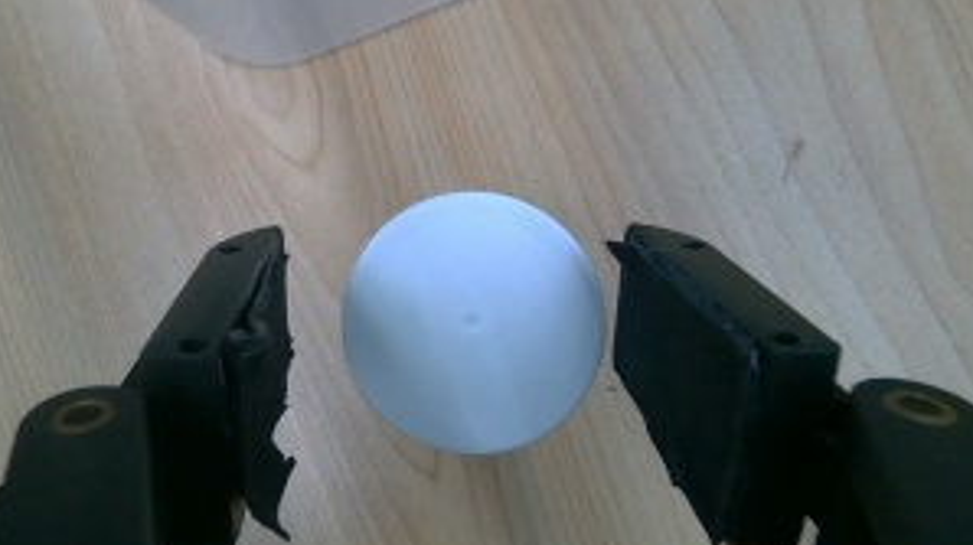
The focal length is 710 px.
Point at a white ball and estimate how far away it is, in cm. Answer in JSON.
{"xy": [475, 314], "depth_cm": 10.8}
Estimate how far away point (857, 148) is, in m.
0.155
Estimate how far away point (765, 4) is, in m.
0.158
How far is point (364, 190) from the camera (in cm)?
16.4
